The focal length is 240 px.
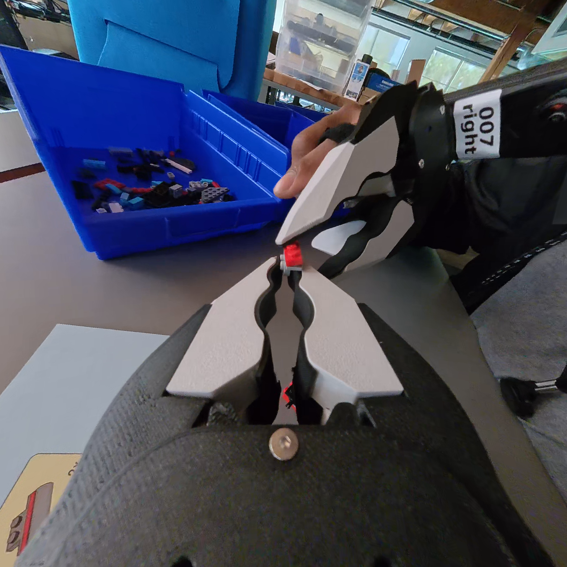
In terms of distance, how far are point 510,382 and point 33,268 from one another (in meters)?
0.435

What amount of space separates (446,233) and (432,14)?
712.0 cm

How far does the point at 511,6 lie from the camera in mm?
4266

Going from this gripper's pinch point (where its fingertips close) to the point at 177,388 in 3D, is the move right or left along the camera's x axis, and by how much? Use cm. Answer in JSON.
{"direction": "left", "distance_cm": 2.9}

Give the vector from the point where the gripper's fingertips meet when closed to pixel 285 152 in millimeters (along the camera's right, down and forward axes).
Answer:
(2, -134, 120)

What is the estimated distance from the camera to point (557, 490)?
0.184 m

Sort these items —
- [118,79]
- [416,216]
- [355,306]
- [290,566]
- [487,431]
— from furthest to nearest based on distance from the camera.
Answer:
[118,79]
[487,431]
[416,216]
[355,306]
[290,566]

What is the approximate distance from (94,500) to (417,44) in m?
7.473

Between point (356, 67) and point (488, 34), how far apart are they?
598.3 centimetres

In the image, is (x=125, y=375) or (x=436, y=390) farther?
(x=125, y=375)

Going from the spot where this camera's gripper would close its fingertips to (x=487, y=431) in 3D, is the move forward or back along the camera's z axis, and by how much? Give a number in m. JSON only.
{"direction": "forward", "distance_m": 0.052}

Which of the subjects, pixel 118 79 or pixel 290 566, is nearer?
pixel 290 566

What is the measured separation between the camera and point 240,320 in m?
0.088

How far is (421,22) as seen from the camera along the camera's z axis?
4.791m

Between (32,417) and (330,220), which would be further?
(330,220)

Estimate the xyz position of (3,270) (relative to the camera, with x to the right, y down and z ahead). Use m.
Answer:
(-0.220, -0.010, 0.187)

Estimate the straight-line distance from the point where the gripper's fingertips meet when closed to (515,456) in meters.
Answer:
0.250

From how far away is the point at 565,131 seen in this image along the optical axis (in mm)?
124

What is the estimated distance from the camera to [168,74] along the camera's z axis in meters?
0.433

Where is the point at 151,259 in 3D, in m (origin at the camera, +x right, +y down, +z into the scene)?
(-0.132, -0.024, 0.240)

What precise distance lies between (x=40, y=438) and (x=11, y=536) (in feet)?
0.124

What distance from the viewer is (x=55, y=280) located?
194 millimetres

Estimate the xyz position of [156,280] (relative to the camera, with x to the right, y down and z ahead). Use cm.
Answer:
(-11.8, -0.2, 22.2)

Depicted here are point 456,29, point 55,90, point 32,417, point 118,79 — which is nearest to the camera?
point 32,417

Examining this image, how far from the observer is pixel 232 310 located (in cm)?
9.3

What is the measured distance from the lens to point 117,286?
0.673 ft

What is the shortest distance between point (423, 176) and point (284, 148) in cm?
17.3
